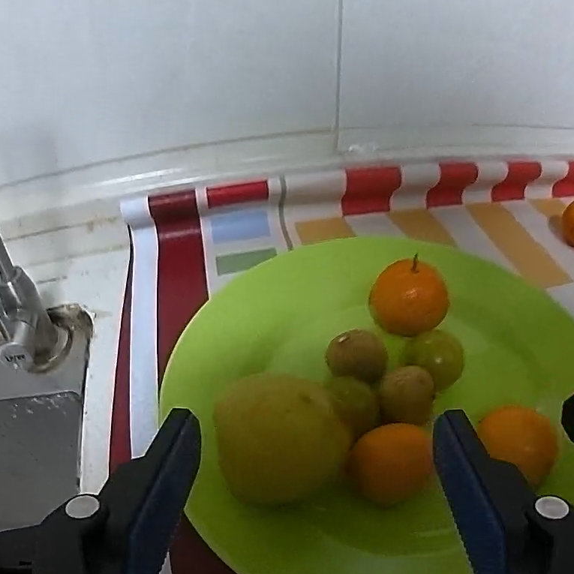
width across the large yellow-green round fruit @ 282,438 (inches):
1.8
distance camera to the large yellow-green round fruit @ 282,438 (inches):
5.8
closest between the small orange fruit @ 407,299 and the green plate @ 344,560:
green plate
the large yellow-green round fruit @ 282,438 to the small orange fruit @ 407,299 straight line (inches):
4.2
